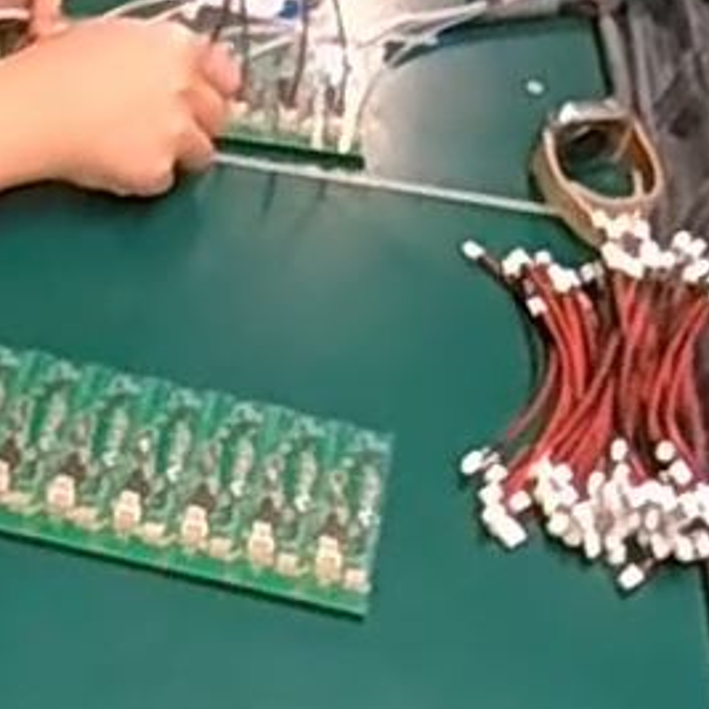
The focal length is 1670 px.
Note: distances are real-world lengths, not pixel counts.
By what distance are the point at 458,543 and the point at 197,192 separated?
0.654 feet

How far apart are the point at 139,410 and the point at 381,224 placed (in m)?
0.164

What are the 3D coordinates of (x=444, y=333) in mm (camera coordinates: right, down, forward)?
(34, -8, 647)

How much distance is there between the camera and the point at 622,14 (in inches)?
33.46

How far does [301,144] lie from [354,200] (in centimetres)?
3.7

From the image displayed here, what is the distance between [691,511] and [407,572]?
0.096 meters

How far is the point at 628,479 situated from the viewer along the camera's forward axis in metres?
0.566

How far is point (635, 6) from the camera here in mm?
851

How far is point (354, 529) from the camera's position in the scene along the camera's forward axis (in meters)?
0.552

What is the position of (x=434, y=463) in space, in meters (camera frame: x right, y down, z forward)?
(0.028, 0.038, 0.589)

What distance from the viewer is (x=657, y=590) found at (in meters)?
0.567

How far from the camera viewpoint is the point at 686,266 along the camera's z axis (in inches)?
25.45

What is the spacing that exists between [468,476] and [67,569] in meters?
0.145

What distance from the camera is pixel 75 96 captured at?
0.627 m

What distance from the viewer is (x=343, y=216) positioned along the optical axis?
698mm

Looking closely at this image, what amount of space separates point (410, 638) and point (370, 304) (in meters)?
0.170

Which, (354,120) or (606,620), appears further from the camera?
(354,120)

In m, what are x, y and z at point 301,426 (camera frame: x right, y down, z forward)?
(-0.019, 0.025, 0.585)

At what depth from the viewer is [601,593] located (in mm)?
562

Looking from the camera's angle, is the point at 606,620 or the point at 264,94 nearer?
the point at 606,620
